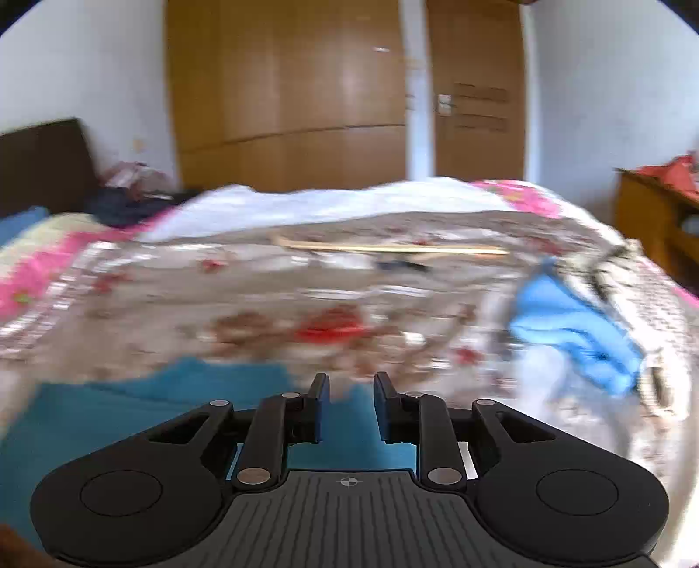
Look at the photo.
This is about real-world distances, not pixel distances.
How far is pixel (423, 171) located from pixel (418, 346)? Answer: About 83.2 inches.
closer one? pixel (483, 45) / pixel (390, 310) Answer: Pixel (390, 310).
Which has the larger distance to the camera, pixel (423, 171) or pixel (279, 130)? Answer: Pixel (423, 171).
For the log: distance between pixel (483, 45) and pixel (279, 130)? Answer: About 68.8 inches.
Distance of pixel (355, 343) relative to pixel (390, 310)? Answer: About 2.8 inches.
